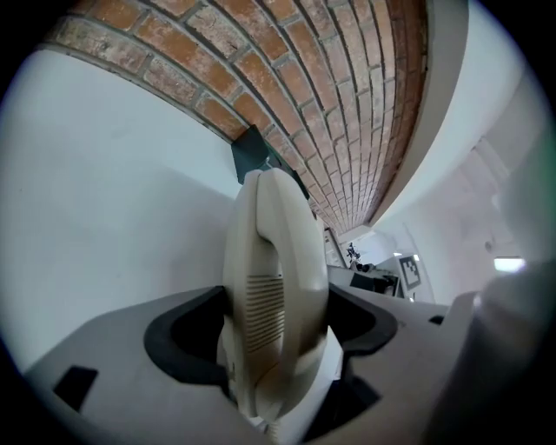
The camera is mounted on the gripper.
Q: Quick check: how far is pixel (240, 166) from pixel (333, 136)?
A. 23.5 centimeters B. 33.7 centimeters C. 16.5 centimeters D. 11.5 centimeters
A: B. 33.7 centimeters
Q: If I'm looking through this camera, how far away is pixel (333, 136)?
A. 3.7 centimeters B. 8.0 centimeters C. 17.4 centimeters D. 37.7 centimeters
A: D. 37.7 centimeters
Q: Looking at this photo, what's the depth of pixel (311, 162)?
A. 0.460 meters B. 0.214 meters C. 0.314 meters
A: A. 0.460 meters
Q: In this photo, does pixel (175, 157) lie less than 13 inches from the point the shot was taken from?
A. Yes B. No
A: A. Yes
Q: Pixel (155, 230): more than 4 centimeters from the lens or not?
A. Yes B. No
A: A. Yes
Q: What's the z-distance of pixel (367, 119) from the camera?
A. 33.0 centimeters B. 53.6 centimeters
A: A. 33.0 centimeters
